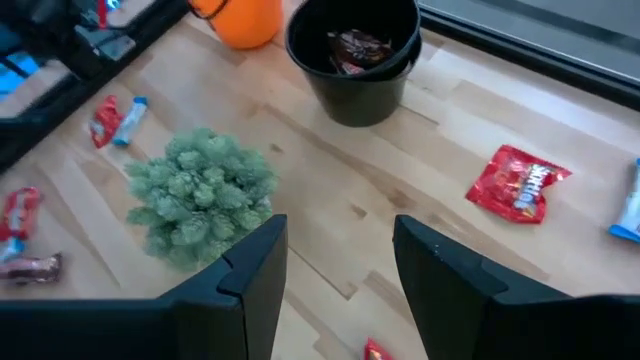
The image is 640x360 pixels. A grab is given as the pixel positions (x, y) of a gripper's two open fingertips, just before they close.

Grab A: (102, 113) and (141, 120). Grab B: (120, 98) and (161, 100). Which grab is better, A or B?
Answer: A

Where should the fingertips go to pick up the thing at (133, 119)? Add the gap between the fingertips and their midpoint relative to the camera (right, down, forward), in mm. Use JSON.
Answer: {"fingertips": [[121, 150], [125, 110]], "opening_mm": 82, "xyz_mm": [-310, -76, 514]}

